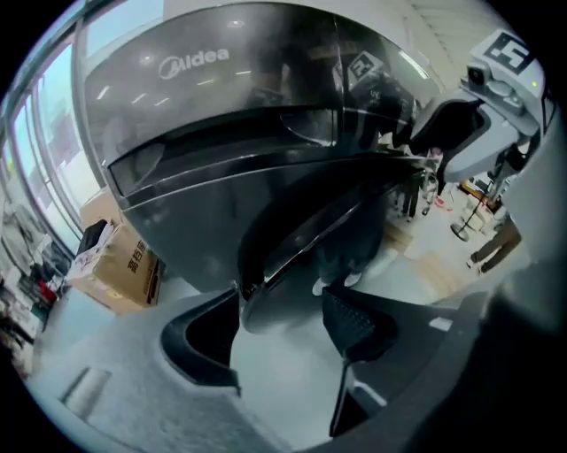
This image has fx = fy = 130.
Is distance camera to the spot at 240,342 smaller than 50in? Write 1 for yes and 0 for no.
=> 1
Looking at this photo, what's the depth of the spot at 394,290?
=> 24.7in
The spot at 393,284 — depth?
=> 25.8in
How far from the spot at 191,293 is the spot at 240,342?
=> 17.5in
